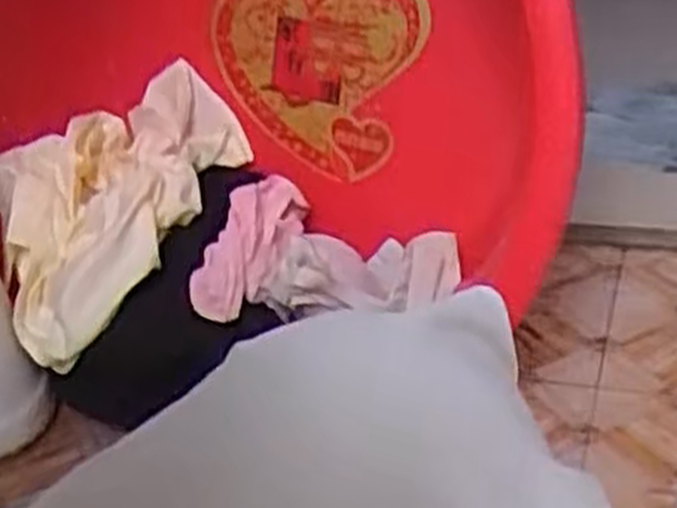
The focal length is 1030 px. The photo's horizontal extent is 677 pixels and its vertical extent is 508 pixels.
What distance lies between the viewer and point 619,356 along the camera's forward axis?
106.3 cm

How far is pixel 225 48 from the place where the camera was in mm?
1103

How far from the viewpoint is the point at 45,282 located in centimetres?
99.4

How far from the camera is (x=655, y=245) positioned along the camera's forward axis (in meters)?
1.21

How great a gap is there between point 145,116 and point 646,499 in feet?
2.09

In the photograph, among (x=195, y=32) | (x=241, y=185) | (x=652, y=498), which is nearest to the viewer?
(x=652, y=498)

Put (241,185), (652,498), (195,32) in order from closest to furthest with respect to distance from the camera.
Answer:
(652,498)
(241,185)
(195,32)

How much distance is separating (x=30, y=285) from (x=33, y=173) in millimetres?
110

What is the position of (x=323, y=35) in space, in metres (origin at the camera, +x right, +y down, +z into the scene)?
(-0.015, -0.226, 1.069)

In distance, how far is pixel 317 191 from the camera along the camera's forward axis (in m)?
1.15

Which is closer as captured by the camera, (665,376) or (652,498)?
(652,498)

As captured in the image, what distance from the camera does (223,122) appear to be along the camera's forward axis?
1.11m

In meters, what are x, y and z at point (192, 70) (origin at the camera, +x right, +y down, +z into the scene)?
(-0.157, -0.197, 1.118)

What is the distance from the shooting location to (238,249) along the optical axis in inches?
37.71

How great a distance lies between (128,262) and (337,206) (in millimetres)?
274

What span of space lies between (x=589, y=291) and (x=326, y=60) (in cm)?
38.8

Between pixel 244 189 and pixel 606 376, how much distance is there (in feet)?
1.32

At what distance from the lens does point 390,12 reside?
3.285ft

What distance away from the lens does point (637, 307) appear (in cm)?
113.6

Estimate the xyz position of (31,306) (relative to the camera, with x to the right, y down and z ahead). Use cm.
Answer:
(-29.2, 5.0, 99.6)

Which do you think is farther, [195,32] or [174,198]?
[195,32]

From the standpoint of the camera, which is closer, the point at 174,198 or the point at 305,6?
the point at 174,198
